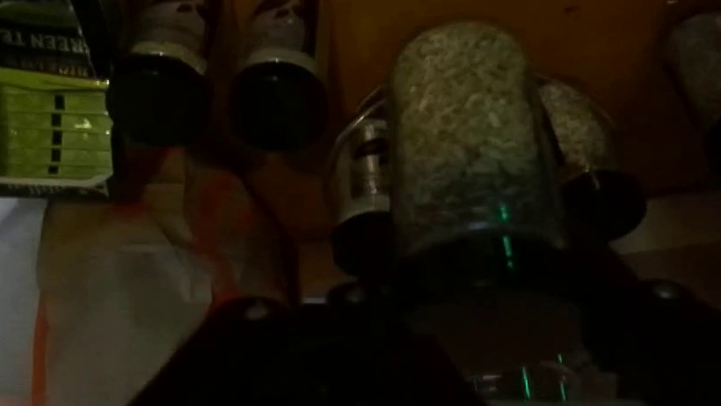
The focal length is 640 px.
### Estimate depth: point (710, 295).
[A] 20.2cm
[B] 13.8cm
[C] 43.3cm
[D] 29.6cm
[C] 43.3cm

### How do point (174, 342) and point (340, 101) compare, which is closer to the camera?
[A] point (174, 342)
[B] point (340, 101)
[A] point (174, 342)

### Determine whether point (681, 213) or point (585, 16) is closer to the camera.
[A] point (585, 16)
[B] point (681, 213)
[A] point (585, 16)

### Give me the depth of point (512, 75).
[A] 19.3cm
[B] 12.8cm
[A] 19.3cm

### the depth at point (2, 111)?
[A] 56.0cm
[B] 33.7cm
[B] 33.7cm

